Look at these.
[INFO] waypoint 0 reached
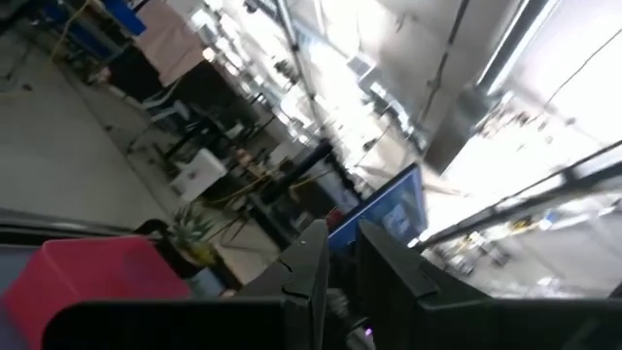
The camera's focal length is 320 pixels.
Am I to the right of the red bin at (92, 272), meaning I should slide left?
Yes
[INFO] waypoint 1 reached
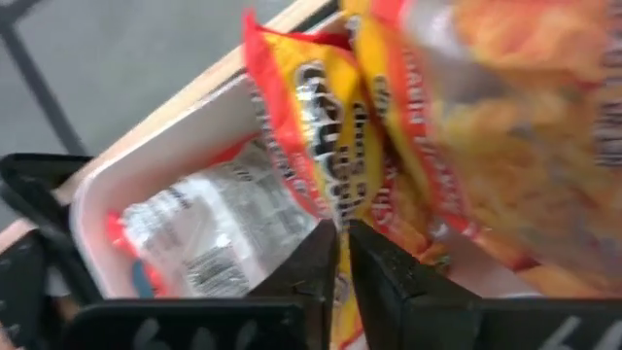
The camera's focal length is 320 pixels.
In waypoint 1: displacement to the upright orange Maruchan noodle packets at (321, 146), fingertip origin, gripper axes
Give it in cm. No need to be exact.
1 left, then 3 up, then 1 forward
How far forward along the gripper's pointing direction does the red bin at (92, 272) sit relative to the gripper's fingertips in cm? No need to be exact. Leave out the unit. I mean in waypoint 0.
20
